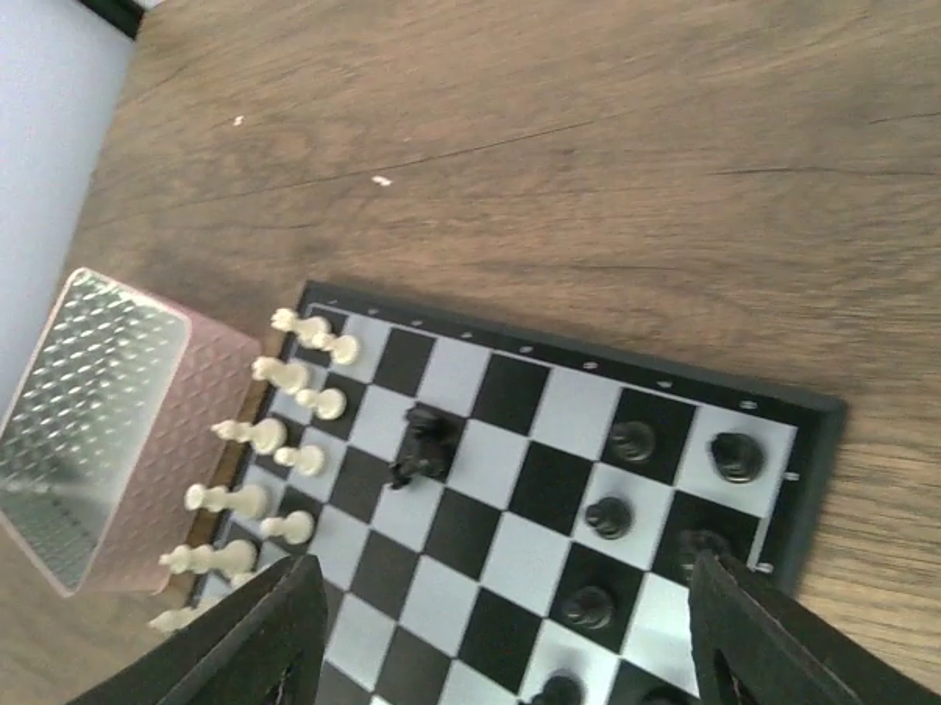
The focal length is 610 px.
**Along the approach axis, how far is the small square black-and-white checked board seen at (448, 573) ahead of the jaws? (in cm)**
approximately 12.7 cm

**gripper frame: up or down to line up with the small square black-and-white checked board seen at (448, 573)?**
down

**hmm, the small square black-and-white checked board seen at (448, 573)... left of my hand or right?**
left

